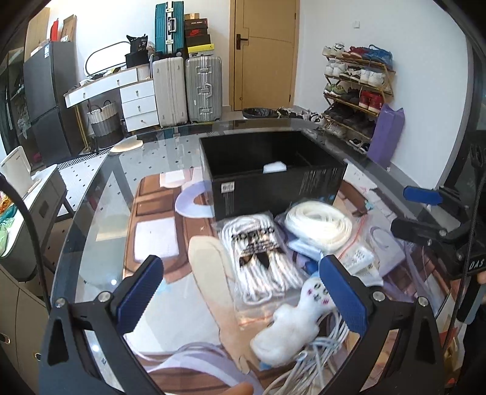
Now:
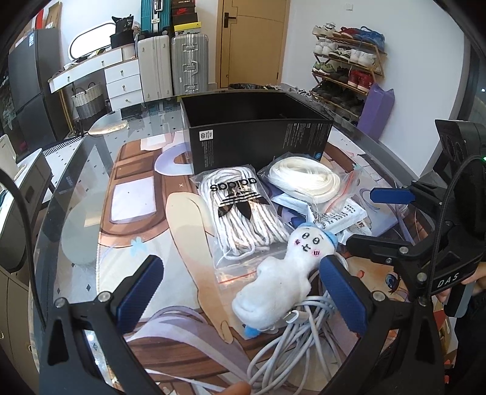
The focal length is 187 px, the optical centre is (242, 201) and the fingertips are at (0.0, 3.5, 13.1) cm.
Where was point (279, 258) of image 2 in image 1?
[293, 305]
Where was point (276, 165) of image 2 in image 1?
[292, 211]
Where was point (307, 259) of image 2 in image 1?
[317, 307]
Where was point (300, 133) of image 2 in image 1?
[315, 179]
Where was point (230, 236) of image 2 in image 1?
[250, 284]
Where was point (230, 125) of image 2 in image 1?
[250, 178]
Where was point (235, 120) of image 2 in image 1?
[254, 168]
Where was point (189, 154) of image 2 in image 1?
[208, 195]
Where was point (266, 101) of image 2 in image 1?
[282, 141]
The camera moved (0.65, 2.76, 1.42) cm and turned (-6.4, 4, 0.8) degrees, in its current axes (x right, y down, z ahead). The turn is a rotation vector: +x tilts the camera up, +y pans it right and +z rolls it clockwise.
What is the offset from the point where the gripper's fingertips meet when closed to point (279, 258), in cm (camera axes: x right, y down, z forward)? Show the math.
Match in image 1: (293, 305)
Lens distortion: too large to triangulate
Depth ~ 14.7 cm
Right of the camera ~ 3.1 cm
Down from the camera ~ 4.6 cm
Offset = (right, down, depth) - fingertips = (3.1, 4.6, 14.7) - (0.0, 3.5, 13.1) = (3.1, 1.1, 1.6) cm
Between the fingers? maybe
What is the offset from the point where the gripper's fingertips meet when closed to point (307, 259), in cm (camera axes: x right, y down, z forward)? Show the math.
Match in image 1: (317, 307)
Lens distortion: too large to triangulate
Depth ~ 11.4 cm
Right of the camera ~ 4.3 cm
Down from the camera ~ 3.8 cm
Offset = (right, down, depth) - fingertips = (4.3, 3.8, 11.4) - (0.0, 3.5, 13.1) = (4.3, 0.3, -1.7) cm
Between the fingers? maybe
